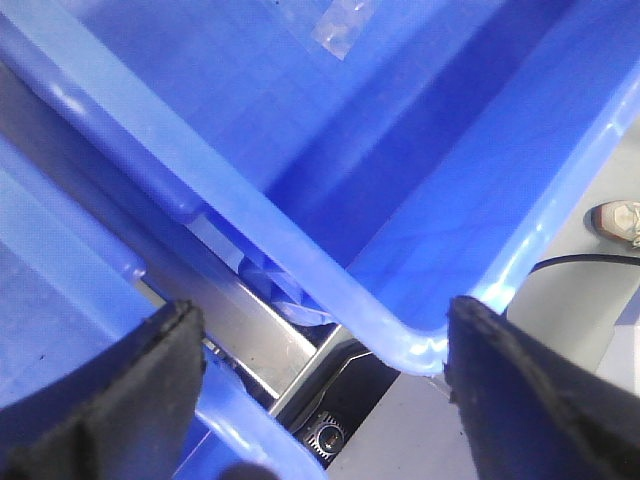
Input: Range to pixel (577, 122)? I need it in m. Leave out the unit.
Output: 0.234
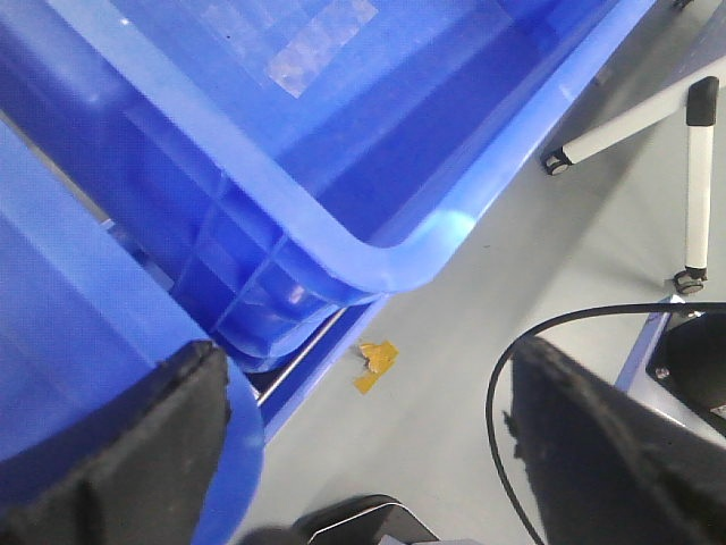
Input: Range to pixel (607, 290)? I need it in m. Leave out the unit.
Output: 1.302
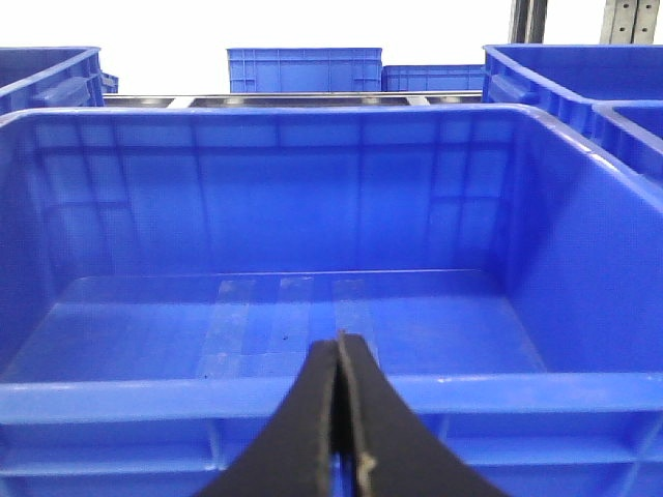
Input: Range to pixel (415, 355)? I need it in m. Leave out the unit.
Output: 0.398
